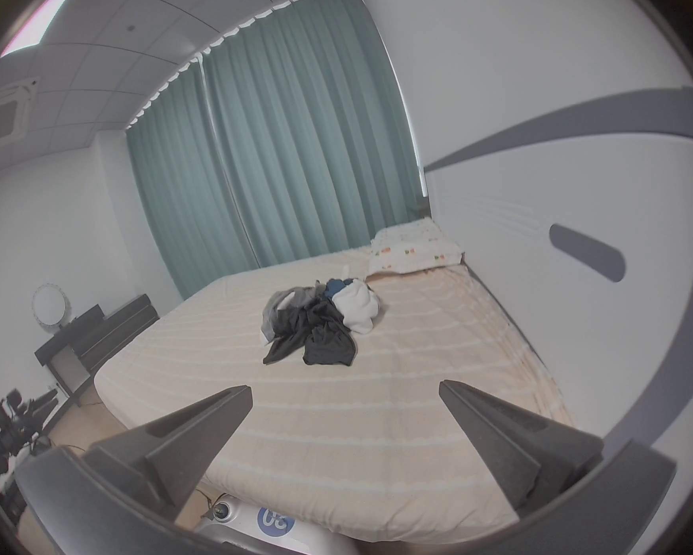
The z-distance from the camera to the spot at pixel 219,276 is 2.29 m.
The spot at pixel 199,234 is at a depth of 2.08 m.
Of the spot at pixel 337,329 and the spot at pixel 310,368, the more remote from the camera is the spot at pixel 337,329.
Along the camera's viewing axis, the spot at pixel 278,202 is 1.80 m out.
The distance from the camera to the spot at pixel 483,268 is 0.58 m.
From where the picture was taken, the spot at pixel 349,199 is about 1.71 m away.
